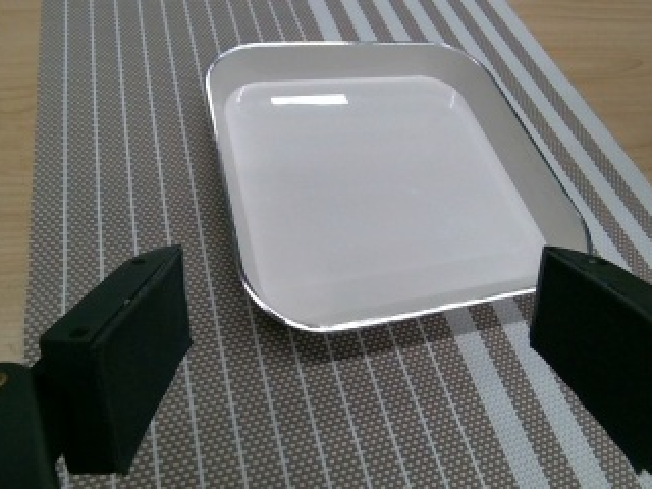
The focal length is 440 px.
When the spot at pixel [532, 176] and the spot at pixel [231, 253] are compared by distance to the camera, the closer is the spot at pixel [231, 253].
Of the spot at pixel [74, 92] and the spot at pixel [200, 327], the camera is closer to the spot at pixel [200, 327].
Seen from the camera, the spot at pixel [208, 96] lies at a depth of 194 millimetres.
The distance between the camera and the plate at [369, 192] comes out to 206 millimetres.
